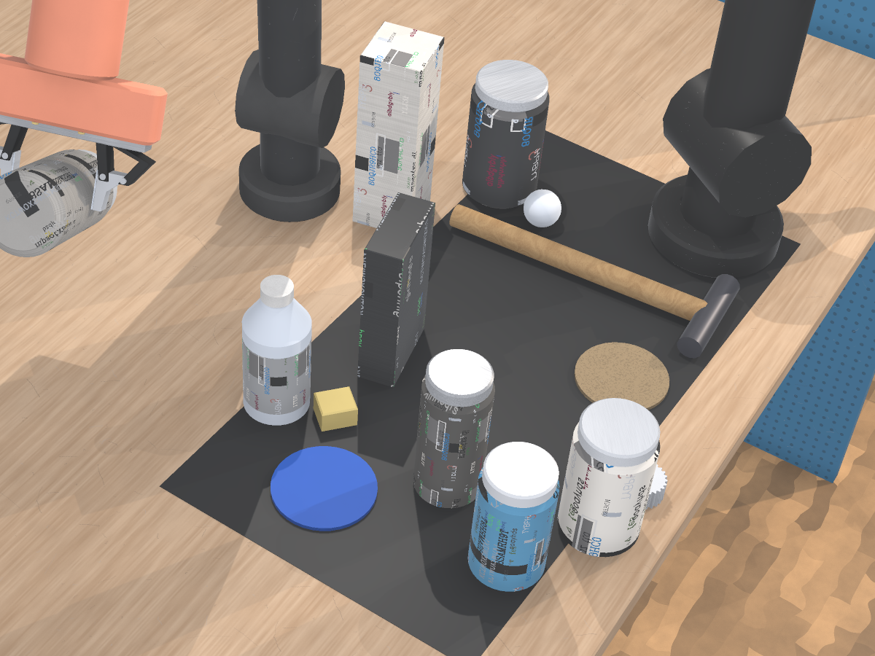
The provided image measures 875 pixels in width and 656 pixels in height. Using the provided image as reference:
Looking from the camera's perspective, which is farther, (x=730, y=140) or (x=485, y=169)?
(x=485, y=169)

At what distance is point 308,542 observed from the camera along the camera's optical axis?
1459mm

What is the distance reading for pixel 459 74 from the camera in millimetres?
1982

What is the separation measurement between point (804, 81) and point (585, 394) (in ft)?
2.078

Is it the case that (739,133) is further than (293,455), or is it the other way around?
(739,133)

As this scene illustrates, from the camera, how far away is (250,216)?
5.802ft

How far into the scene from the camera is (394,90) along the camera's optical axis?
1638 mm

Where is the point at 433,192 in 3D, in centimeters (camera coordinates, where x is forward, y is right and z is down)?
(182.0, -0.4, -15.0)

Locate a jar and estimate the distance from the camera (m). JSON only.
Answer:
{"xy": [505, 133], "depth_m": 1.728}

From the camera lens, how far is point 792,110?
77.85 inches

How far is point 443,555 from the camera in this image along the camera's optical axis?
1.459 metres

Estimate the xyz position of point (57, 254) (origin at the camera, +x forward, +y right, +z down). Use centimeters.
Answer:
(170.5, -39.3, -7.7)

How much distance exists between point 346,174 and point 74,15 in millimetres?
718

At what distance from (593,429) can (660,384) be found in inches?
9.85

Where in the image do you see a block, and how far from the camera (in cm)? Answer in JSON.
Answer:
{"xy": [335, 409], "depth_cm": 154.3}

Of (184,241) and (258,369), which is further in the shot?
(184,241)

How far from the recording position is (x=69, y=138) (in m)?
1.842

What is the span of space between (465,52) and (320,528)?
767mm

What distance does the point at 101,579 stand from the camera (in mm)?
1415
